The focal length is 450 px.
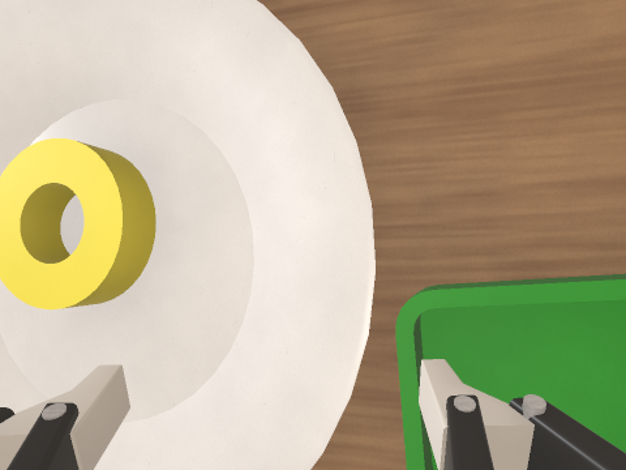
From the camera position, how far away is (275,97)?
0.532 feet

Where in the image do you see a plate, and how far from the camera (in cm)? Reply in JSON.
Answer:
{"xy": [227, 248], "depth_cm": 17.9}

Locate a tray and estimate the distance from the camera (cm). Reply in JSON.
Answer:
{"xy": [597, 358], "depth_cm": 13.7}

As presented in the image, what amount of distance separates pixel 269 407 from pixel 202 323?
4.4 centimetres

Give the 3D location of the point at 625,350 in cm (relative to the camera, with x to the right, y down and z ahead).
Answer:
(9.6, 3.6, 13.4)

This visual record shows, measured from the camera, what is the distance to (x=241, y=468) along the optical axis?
16.0 centimetres

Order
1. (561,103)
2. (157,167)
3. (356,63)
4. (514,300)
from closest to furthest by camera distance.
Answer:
(514,300), (561,103), (356,63), (157,167)

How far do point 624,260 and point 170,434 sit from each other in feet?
0.572

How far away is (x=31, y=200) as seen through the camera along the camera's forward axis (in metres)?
0.189

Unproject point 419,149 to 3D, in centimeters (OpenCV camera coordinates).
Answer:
(3.8, -3.1, 16.0)

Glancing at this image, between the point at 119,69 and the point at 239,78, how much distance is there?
6.0 cm

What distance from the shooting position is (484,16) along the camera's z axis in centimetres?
15.5

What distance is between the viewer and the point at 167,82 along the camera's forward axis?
0.187 m

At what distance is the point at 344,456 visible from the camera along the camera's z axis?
164 mm

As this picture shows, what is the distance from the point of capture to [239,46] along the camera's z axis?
0.547 feet

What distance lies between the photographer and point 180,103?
18.7 cm

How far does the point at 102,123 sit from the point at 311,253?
0.376 feet

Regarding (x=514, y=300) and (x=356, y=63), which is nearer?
(x=514, y=300)

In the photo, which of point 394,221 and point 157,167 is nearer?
point 394,221
